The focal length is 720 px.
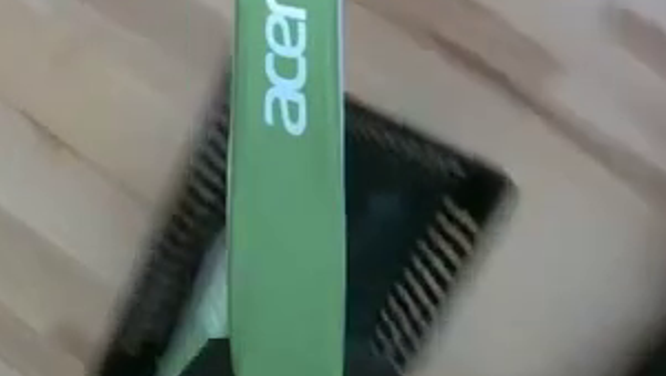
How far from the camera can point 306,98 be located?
103 mm

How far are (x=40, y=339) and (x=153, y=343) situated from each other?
88mm

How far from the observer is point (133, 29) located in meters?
0.329

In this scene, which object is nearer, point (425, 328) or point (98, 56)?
point (425, 328)

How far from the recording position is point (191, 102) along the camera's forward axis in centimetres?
32.9

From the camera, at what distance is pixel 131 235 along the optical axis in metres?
0.335

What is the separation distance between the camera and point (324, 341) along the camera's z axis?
0.305 feet

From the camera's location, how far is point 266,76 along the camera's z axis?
104mm

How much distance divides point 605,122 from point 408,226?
88mm

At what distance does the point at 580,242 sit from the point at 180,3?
201mm

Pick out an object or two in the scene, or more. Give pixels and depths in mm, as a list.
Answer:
- flat green packet (288, 171): 100 mm

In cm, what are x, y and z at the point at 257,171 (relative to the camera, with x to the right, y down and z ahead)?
(-1.0, -0.2, 9.9)

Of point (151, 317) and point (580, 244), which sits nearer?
point (151, 317)

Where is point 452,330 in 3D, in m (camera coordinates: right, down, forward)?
(0.052, 0.064, 0.328)

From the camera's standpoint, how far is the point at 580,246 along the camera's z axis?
1.051 ft

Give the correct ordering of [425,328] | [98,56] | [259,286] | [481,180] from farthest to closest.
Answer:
[98,56], [425,328], [481,180], [259,286]

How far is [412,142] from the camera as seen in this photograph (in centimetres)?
28.5
